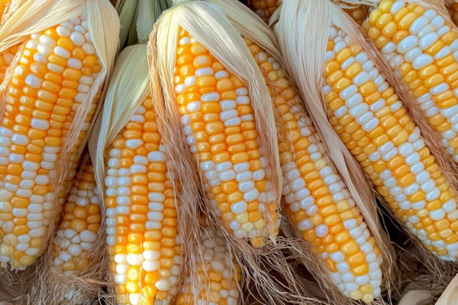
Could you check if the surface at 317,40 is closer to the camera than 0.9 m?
Yes.
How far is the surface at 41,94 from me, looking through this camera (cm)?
About 36.2 cm.
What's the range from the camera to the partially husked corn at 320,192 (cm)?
About 37.9 cm.
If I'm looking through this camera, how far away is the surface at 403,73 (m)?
About 0.387 m.
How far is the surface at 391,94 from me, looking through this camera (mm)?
About 386 mm.
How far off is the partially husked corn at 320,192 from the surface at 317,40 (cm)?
About 8.9 cm.
